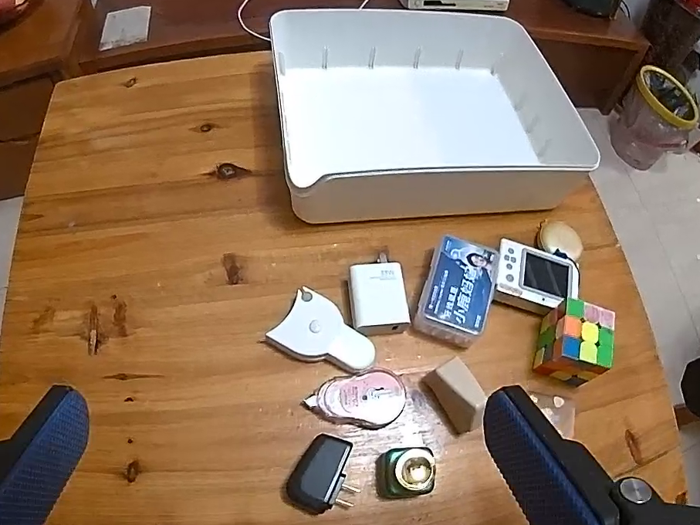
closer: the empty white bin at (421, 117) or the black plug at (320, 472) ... black plug
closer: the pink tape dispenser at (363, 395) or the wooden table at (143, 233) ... pink tape dispenser
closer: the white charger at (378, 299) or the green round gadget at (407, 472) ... green round gadget
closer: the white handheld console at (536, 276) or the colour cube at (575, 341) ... colour cube
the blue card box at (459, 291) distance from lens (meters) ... 0.37
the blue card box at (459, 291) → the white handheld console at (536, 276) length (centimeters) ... 9
